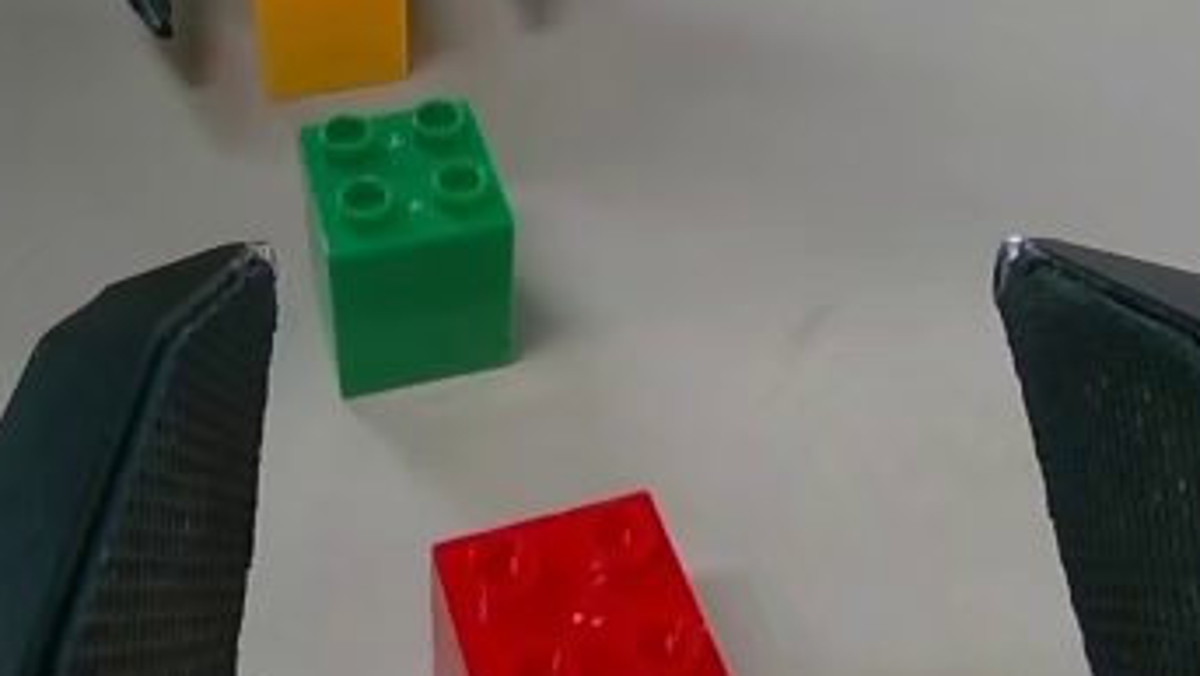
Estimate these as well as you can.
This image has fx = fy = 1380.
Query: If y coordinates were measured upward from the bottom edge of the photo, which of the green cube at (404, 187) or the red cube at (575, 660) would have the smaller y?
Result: The red cube.
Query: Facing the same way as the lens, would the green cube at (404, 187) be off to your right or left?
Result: Left.
